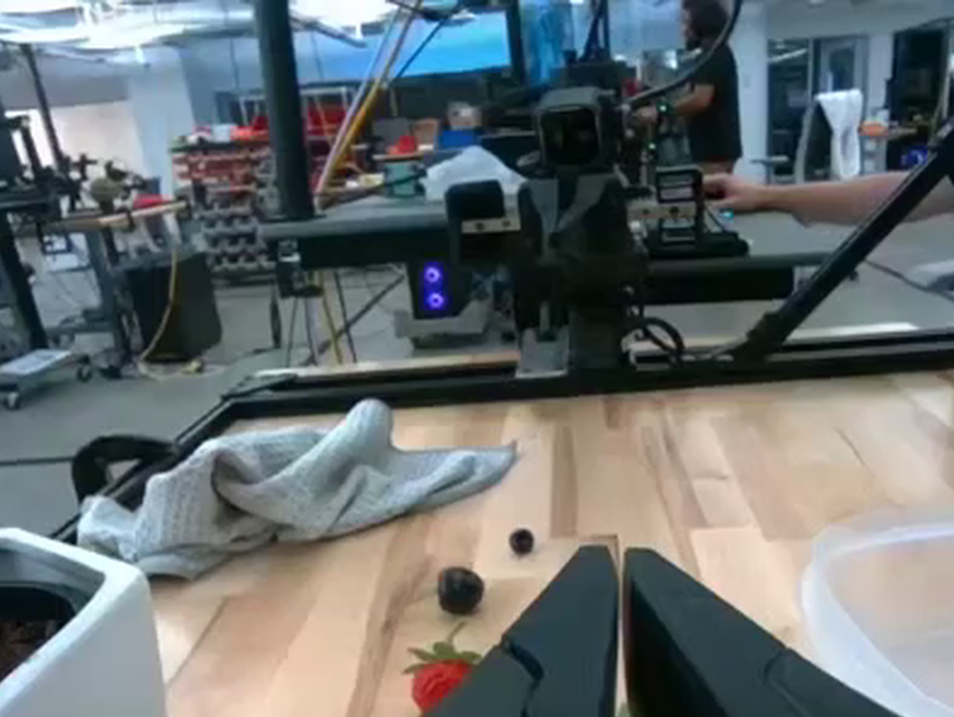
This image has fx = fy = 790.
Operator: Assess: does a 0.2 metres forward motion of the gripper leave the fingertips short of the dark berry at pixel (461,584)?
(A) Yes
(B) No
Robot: A
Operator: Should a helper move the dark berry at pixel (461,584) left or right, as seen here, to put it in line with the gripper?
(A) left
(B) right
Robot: B
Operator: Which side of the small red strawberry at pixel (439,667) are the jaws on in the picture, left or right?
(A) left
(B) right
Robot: B
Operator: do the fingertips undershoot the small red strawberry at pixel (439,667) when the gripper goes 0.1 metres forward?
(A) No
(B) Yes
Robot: B
